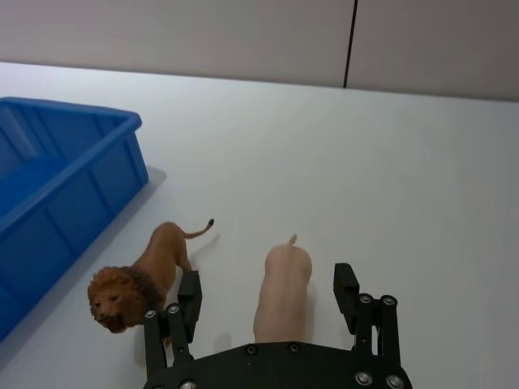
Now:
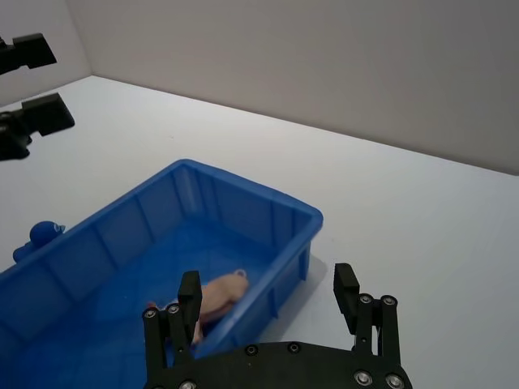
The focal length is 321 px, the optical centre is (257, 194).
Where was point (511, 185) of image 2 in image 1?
[321, 90]
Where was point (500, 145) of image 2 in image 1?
[309, 59]
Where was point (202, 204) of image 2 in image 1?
[39, 144]
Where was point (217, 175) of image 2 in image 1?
[40, 105]
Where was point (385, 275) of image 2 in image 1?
[216, 167]
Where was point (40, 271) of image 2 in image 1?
out of view
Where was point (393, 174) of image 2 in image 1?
[230, 97]
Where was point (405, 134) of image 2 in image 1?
[240, 65]
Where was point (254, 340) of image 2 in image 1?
[93, 236]
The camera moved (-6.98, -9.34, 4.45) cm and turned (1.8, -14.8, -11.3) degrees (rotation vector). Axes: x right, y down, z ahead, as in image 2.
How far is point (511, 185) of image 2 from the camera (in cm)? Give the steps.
Match in image 1: (321, 90)
Lens distortion: small
With the camera's turn undone = (321, 90) rotated by (-1.8, 14.8, 11.3) degrees = (433, 116)
Shift in x = 433 - 511 = -78 px
Pixels from centre = 433 - 257 = 176 px
Depth = (focal length * move right - pixels from centre * move ahead) / shift = (321 * (-6.98) - 176 * 4.45) / (-78) = (-2240.58 - 783.2) / (-78) = -3023.78 / (-78) = 38.8 cm
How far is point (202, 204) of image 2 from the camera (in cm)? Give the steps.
Match in image 1: (39, 144)
Lens distortion: small
With the camera's turn undone = (39, 144) rotated by (-1.8, 14.8, 11.3) degrees = (155, 131)
Shift in y = 131 - 204 = -73 px
Pixels from centre = 131 - 194 = -63 px
Depth = (focal length * move down - pixels from centre * move ahead) / shift = (321 * (-9.34) - (-63) * 4.45) / (-73) = (-2998.14 - (-280.35)) / (-73) = -2717.79 / (-73) = 37.2 cm
